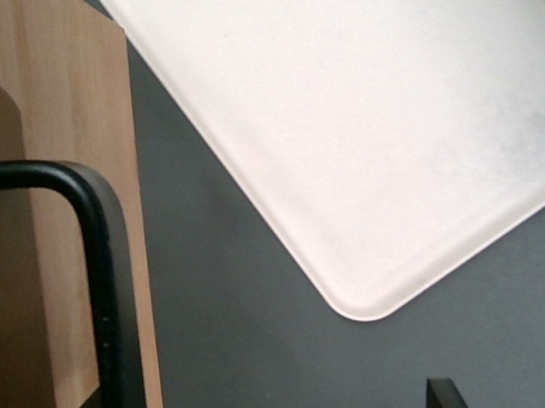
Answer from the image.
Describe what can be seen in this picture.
A white, flat item with a rounded corner and a raised edge lies on a dark grey surface, next to a light wooden piece and a curved black bar.
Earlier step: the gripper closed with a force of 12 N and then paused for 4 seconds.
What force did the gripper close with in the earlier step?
It closed with a force of 12 N.
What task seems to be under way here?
Unclear, possibly handling the white tray-like item
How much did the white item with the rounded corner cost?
The photo can't show what it cost.
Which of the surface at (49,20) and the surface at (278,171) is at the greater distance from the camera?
The surface at (278,171) lies farther out.
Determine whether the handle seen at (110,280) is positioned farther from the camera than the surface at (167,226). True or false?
false
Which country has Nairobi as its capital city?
Nairobi is the capital of Kenya.
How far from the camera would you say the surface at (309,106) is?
Around 15 inches.
